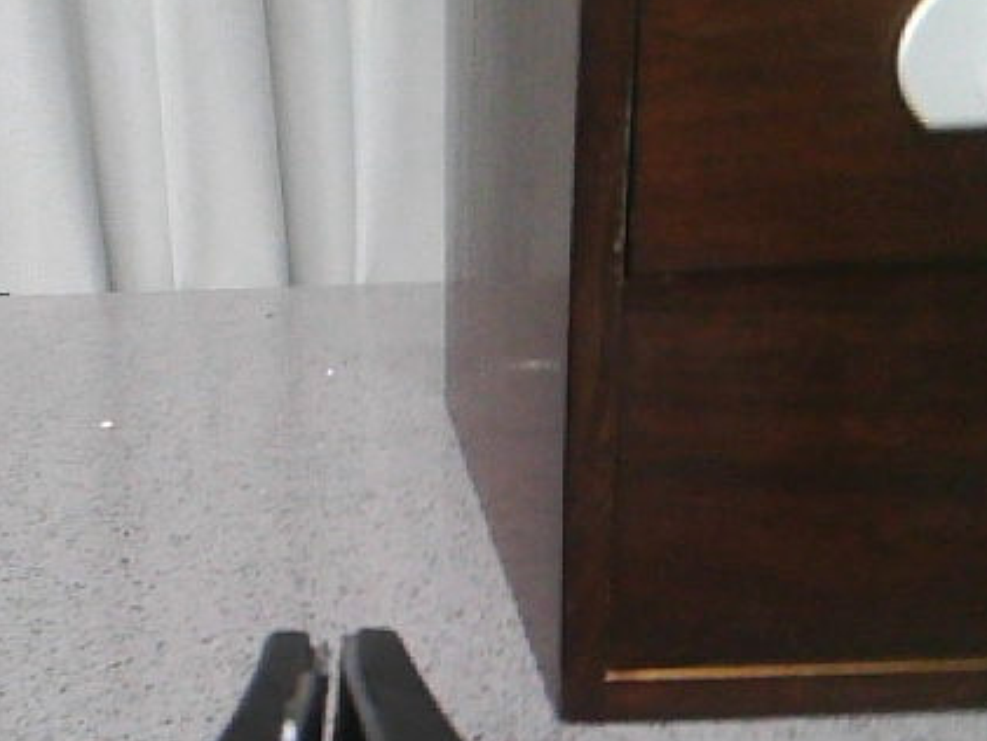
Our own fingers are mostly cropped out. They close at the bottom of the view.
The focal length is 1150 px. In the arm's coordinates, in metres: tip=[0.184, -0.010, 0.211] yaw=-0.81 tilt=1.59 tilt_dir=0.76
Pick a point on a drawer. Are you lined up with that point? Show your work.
Drawer: pixel (856, 80)
Where the gripper would land, going straight down: below the picture
Offset right in the picture ≈ 0.118 m
Offset up in the picture ≈ 0.161 m
Picture right, in the arm's axes = (cos(yaw), sin(yaw)) = (cos(-0.81), sin(-0.81)) = (0.689, -0.724)
Picture up, in the arm's axes = (-sin(yaw), cos(yaw)) = (0.724, 0.689)
Move = offset right × picture right + offset up × picture up = 0.118 × (0.689, -0.724) + 0.161 × (0.724, 0.689) = (0.198, 0.025) m
Target = tip + move = (0.184, -0.010) + (0.198, 0.025) = (0.382, 0.015) m
Distance to move = √(0.198² + 0.025²) = 0.200 m
Lined up (within 0.02 m)? 0.200 ≥ 0.02, so no
